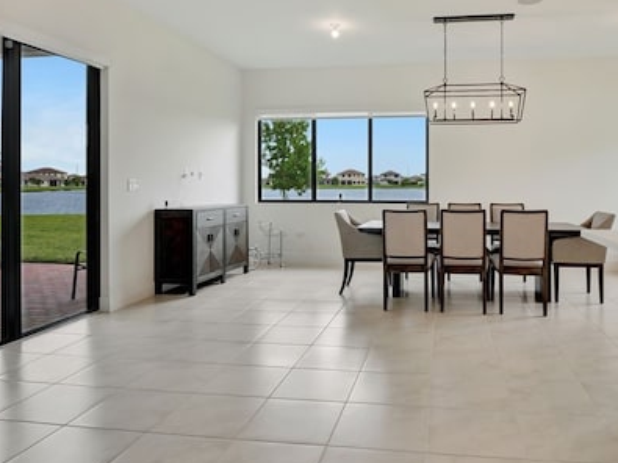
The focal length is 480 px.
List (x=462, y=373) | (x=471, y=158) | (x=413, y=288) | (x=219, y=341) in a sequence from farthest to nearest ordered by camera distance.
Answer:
(x=471, y=158), (x=413, y=288), (x=219, y=341), (x=462, y=373)

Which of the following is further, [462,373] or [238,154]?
[238,154]

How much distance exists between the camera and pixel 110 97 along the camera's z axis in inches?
185

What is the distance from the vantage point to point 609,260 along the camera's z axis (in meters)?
6.03

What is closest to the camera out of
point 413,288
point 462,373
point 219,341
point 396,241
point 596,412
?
point 596,412

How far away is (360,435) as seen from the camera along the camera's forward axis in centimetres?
230

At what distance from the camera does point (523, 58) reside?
605cm

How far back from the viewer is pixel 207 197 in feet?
21.3

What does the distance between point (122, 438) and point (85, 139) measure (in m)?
3.06

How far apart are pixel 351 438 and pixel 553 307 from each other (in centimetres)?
303

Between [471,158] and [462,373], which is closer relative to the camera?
[462,373]

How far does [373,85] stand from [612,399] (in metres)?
5.38

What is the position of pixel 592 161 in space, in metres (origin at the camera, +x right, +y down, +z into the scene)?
(3.93, -0.96, 6.07)

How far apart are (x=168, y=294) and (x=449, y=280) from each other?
322 centimetres

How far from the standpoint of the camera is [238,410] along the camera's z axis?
2.64 m

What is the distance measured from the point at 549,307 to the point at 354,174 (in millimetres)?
3570

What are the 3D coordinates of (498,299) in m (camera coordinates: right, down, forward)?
(1.95, 0.70, 4.73)

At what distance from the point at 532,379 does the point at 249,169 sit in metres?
5.50

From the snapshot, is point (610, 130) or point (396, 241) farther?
point (610, 130)

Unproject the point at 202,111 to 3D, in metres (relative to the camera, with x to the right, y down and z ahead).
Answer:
(-1.33, -1.56, 6.31)

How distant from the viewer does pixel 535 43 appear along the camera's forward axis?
17.5ft

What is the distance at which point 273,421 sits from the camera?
2494 millimetres

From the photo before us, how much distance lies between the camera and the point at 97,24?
4.44m
